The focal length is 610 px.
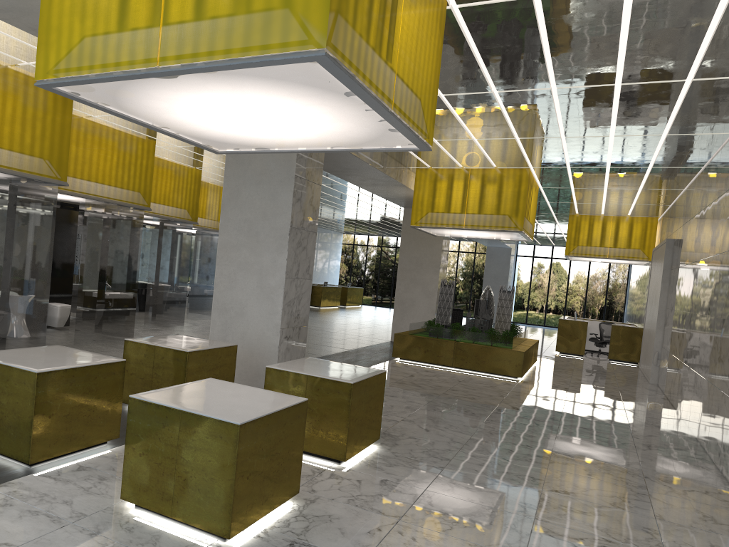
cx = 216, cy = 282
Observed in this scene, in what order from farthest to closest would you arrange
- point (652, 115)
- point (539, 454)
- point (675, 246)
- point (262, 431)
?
point (675, 246) → point (652, 115) → point (539, 454) → point (262, 431)

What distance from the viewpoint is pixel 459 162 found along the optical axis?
662 inches

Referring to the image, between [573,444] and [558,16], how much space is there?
7.05 metres

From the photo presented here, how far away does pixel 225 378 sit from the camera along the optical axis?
34.0 feet

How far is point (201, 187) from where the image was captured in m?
25.7

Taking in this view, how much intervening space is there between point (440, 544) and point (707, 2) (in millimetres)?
6541

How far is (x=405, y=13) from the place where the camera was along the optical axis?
591 centimetres

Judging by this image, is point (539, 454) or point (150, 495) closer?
point (150, 495)

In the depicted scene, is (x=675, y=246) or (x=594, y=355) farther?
(x=594, y=355)

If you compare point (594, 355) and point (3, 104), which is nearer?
point (3, 104)

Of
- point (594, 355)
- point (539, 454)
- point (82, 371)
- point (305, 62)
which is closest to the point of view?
point (305, 62)

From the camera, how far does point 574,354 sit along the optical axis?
2536 cm

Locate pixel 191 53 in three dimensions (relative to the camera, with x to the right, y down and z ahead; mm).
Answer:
(-199, -1893, 5010)

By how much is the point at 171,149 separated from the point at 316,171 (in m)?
7.53

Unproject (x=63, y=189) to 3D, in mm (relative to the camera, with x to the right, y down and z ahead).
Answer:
(-3771, -2310, 14994)

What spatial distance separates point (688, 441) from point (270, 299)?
8.27 meters

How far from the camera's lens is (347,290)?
45.9 meters

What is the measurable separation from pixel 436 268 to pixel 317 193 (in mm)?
12667

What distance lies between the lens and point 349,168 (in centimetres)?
1628

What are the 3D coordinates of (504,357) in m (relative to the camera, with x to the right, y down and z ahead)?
(8.16, 2.11, 17.26)

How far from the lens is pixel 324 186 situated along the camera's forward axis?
79.6ft

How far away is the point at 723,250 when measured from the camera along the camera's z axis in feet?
37.0

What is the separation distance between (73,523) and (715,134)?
1353 centimetres
